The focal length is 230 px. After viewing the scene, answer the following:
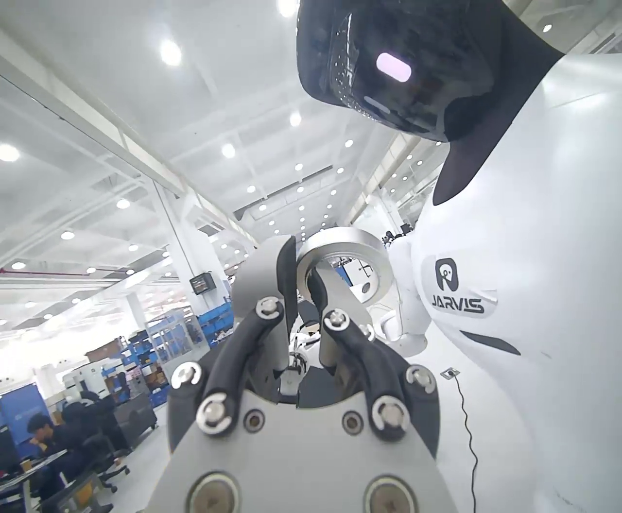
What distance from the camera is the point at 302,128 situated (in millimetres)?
5964

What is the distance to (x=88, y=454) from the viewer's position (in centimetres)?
227.4

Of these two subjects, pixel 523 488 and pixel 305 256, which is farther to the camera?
pixel 523 488

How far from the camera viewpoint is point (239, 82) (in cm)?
425.9

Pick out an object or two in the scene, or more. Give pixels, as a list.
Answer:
- big ring (350, 242)

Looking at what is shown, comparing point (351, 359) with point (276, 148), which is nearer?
point (351, 359)

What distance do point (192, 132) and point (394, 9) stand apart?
581.4 cm

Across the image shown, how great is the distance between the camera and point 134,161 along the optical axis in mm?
4047

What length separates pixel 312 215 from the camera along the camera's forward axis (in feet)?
29.230

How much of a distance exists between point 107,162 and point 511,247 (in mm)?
5812

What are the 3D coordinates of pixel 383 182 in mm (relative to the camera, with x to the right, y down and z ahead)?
(2857, -2727, 8213)

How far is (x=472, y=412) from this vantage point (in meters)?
1.406

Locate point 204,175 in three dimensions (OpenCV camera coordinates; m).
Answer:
(-2.626, -2.243, 6.098)

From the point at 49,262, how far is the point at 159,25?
19.956ft

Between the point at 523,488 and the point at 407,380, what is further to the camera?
the point at 523,488

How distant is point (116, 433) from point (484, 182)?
472.2 centimetres

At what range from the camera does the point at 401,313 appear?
562 millimetres

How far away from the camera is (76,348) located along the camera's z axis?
565.0 centimetres
